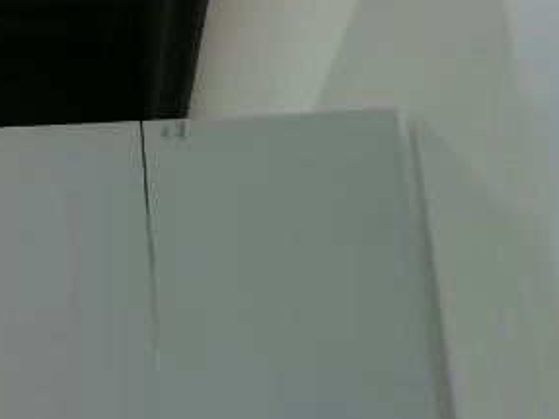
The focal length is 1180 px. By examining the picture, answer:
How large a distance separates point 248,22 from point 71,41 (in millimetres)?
2053

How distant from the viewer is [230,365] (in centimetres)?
150.7

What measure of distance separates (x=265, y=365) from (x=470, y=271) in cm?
30.3

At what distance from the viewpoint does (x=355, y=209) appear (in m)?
1.581

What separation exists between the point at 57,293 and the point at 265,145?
1.119ft

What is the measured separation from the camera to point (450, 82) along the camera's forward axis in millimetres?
1422

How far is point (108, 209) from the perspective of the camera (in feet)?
5.191

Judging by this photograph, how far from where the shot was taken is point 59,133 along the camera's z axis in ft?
5.314

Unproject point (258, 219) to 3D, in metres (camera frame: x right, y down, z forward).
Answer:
(-0.029, 0.013, 1.578)

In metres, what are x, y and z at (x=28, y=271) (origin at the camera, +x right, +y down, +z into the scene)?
(-0.325, 0.082, 1.549)

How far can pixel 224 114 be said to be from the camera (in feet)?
10.080

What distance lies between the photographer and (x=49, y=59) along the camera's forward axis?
4.668 meters

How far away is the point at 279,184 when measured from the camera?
1596 mm

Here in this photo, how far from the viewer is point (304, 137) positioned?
5.320ft

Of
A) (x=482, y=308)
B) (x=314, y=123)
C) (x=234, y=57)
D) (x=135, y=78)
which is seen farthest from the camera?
(x=135, y=78)

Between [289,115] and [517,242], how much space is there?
19.56 inches

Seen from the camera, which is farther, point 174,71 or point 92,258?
point 174,71

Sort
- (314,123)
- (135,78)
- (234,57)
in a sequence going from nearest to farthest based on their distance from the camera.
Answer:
(314,123), (234,57), (135,78)

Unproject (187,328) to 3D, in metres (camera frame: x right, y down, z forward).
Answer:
(-0.118, 0.154, 1.525)

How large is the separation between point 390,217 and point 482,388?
12.20 inches

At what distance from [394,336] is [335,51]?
2.038 feet

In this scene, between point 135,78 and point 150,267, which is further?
point 135,78

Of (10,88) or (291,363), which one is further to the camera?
(10,88)
